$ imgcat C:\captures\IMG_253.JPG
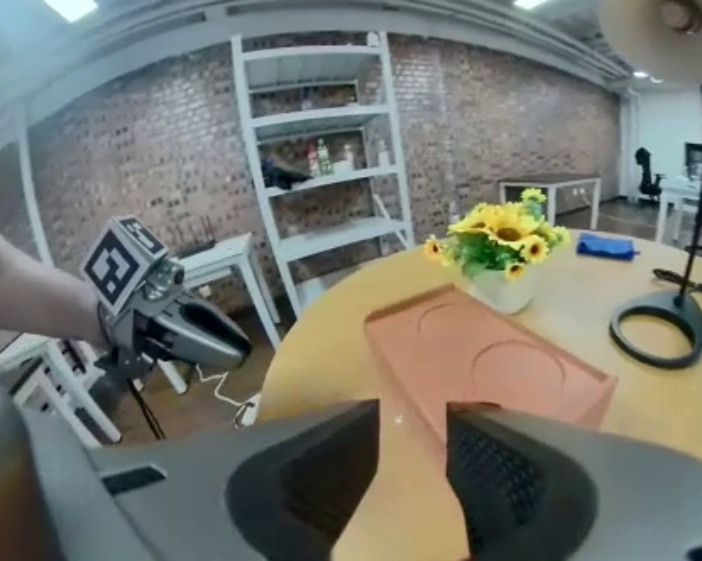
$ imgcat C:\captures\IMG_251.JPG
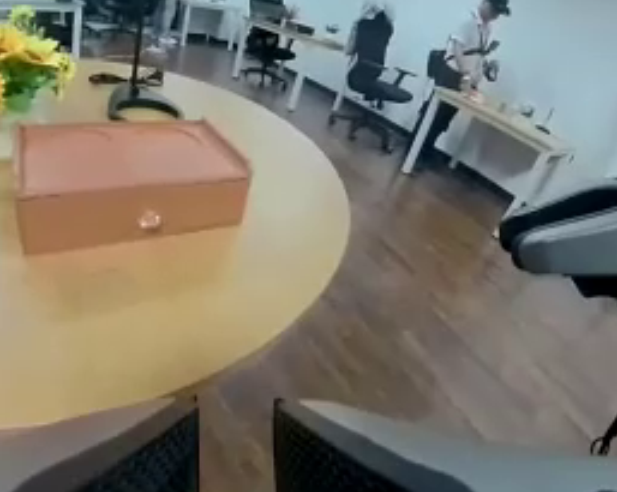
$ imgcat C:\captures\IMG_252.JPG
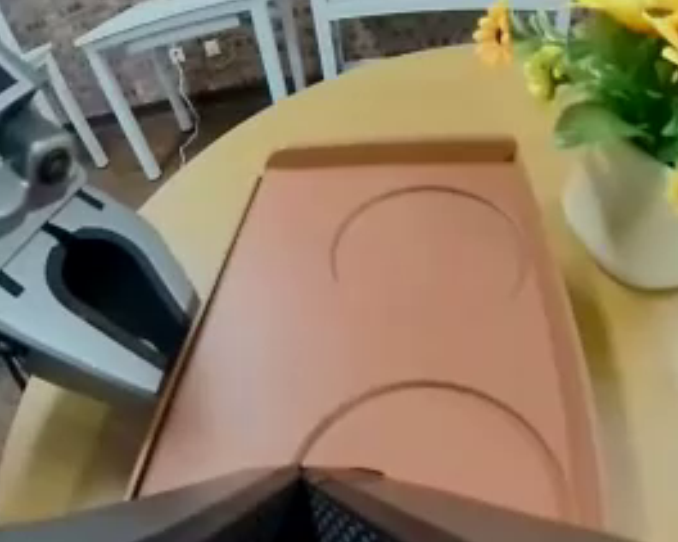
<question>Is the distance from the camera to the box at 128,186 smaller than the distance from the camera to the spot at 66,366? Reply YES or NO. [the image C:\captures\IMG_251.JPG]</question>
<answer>NO</answer>
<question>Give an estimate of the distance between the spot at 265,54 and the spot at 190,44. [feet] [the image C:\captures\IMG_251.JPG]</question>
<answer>6.9</answer>
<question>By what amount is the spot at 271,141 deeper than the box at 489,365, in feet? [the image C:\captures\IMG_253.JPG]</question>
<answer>5.8</answer>
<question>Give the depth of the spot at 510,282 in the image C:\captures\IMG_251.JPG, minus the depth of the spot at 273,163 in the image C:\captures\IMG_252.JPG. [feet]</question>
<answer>6.2</answer>
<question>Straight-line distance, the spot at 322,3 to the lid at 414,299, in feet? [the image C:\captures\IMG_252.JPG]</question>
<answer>5.0</answer>
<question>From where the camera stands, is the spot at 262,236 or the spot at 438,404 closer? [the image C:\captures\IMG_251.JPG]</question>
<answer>spot at 262,236</answer>
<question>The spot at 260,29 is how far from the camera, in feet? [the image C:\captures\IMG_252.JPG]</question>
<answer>4.1</answer>
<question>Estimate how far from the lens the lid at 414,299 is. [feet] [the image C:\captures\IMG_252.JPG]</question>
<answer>0.5</answer>
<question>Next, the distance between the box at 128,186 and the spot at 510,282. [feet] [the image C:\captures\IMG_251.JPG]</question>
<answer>7.5</answer>
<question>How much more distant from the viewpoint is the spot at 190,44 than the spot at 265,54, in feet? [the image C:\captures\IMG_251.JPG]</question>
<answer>4.1</answer>
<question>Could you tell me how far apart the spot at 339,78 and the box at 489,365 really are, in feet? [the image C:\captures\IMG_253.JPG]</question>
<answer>7.9</answer>
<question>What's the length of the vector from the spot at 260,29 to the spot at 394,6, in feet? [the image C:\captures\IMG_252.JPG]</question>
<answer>1.7</answer>
